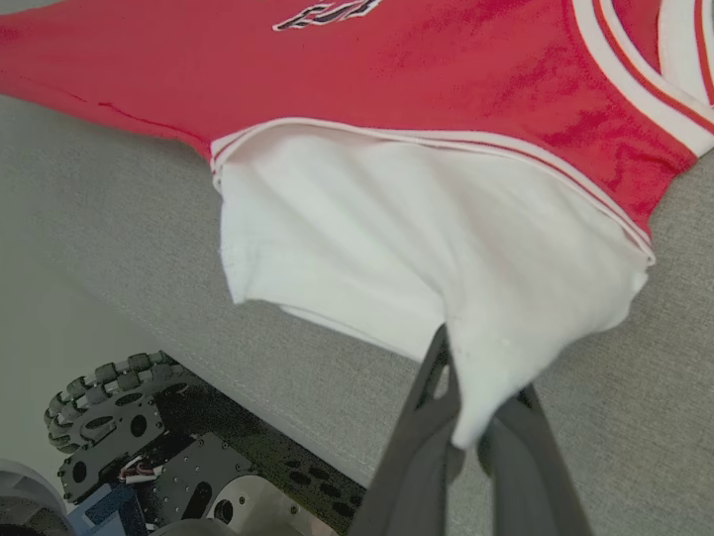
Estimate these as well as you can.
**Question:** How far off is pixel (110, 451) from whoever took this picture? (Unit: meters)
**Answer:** 0.610 m or so.

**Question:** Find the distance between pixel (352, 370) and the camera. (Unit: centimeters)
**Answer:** It's about 23.4 cm away.

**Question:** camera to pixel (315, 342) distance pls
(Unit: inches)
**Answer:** Approximately 9.8 in.

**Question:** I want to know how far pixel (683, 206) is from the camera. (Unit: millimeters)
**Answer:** 174 mm.

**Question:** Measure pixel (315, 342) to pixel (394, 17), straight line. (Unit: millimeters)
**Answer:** About 165 mm apart.

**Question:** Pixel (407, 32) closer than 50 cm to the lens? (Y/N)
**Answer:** Y

